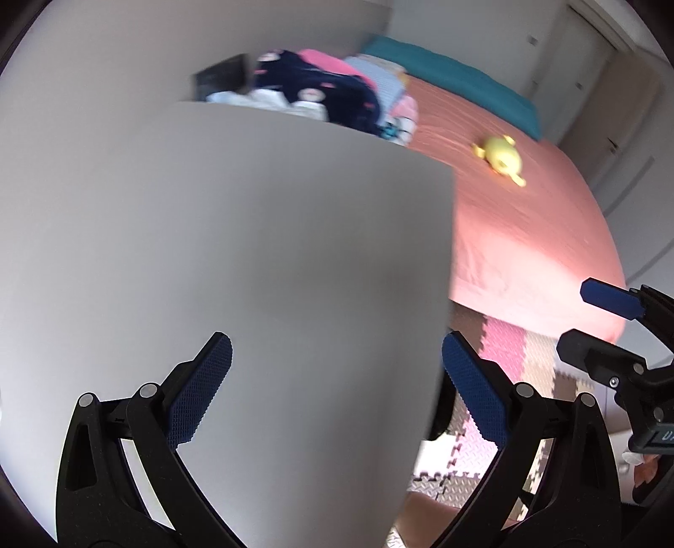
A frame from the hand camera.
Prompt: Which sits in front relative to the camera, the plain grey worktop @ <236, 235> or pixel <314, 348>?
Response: pixel <314, 348>

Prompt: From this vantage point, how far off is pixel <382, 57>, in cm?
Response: 127.7 cm

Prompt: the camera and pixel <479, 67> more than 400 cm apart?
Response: no

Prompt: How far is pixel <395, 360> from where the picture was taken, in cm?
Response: 18.9 cm

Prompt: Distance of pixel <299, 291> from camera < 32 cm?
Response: yes

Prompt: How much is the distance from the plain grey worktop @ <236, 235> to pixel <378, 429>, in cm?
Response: 19.8 cm

